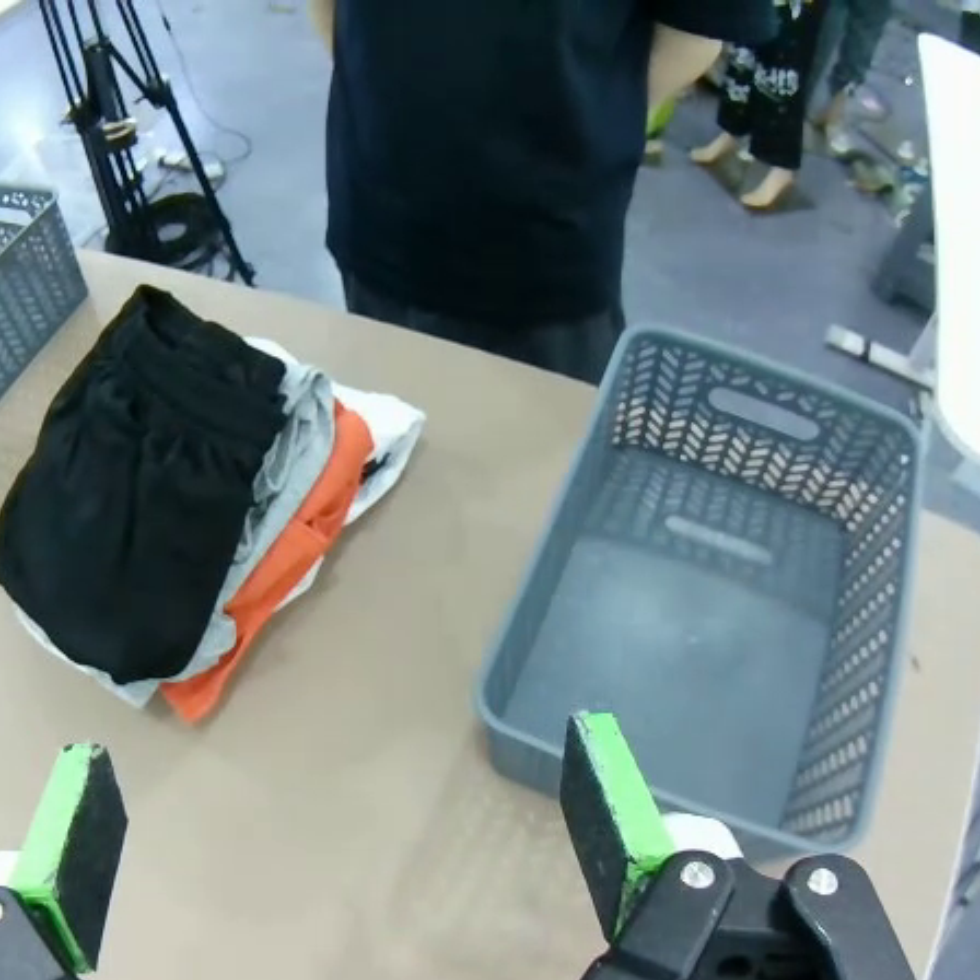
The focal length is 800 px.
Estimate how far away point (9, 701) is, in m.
0.553
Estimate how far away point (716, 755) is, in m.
0.482
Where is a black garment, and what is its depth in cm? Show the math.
Location: (117, 537)
Opposite edges: (63, 653), (218, 327)
Size in the image = √((218 - 63)² + (653 - 327)²) = 361 px
True size ≈ 22.4 cm
Distance = focal length · true size / size in the image = 800 · 22.4 / 361 = 49.6 cm
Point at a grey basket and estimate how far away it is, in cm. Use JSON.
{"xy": [718, 580], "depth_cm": 54.4}
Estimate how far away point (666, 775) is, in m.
0.481
